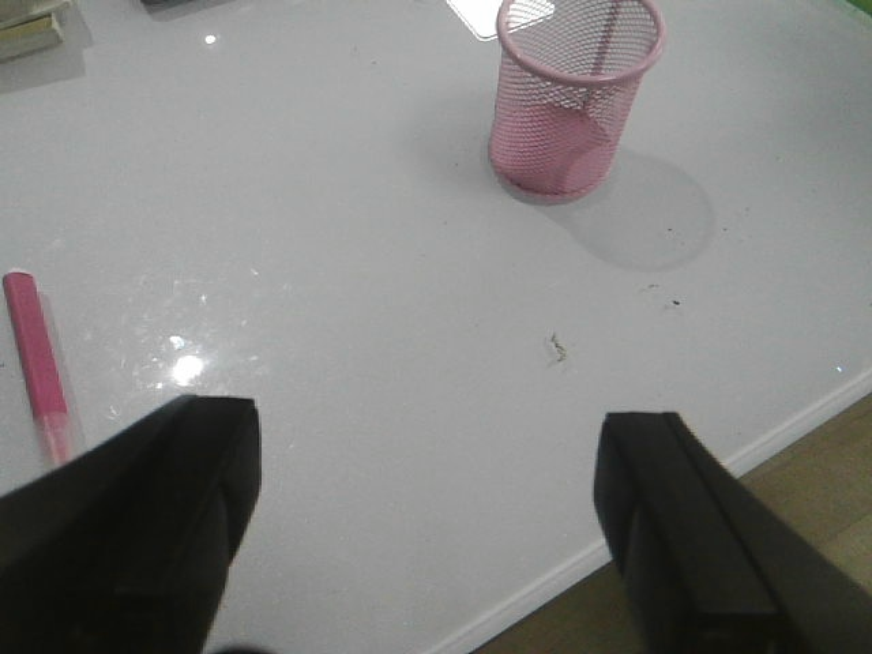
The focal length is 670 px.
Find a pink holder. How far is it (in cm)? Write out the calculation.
Position in the image: (574, 96)
Opposite edges: (496, 94), (632, 101)
Size in pixels = sqrt((632 - 496)^2 + (101 - 94)^2) = 136 px
Actual size: about 7.6 cm
Depth = focal length * actual size / size in pixels = 670 * 7.6 / 136 = 37.4 cm
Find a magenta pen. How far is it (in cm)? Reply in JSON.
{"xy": [36, 364], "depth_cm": 34.6}
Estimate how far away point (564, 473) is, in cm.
33.2
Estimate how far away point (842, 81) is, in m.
0.479
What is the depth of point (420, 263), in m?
0.396
